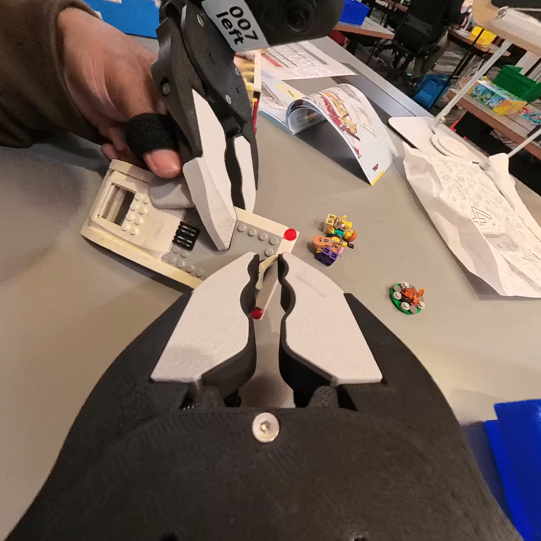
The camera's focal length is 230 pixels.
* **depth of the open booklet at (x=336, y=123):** 30 centimeters
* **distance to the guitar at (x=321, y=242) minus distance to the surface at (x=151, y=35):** -18 centimeters
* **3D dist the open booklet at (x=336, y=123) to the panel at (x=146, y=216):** 27 centimeters
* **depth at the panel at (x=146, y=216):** 16 centimeters
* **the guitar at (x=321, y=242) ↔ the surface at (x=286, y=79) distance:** 41 centimeters
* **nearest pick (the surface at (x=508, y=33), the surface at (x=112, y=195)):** The surface at (x=112, y=195)
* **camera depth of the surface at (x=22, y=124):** 19 centimeters
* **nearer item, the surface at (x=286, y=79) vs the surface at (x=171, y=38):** The surface at (x=171, y=38)
